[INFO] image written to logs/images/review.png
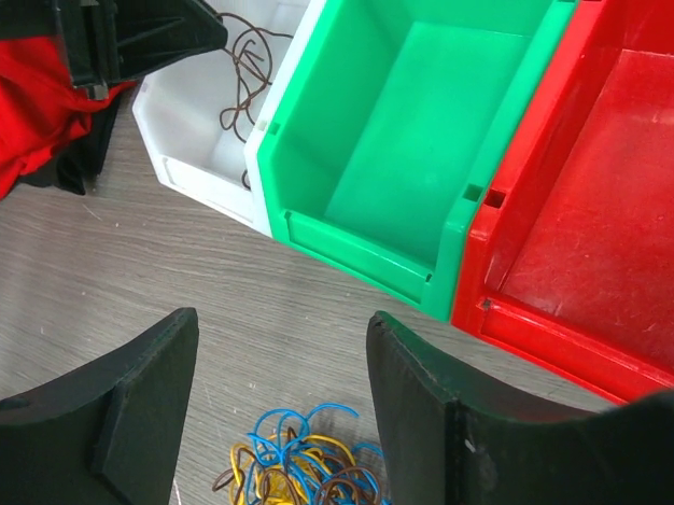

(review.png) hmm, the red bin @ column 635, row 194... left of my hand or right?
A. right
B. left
A. right
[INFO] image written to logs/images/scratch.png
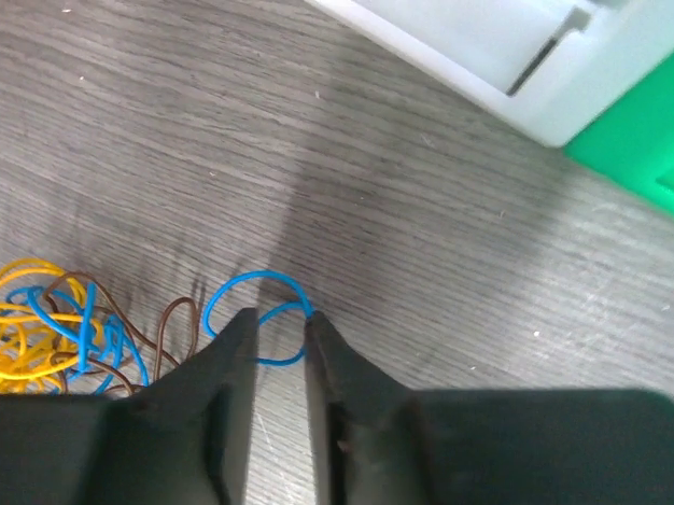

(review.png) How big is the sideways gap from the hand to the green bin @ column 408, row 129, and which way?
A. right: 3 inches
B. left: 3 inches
A. right: 3 inches
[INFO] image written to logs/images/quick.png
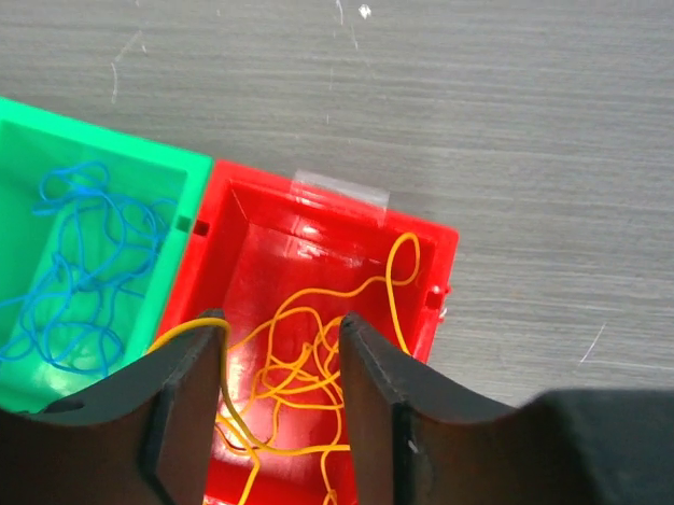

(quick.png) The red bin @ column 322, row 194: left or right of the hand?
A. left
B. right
B. right
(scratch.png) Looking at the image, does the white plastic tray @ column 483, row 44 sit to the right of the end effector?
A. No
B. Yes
B. Yes
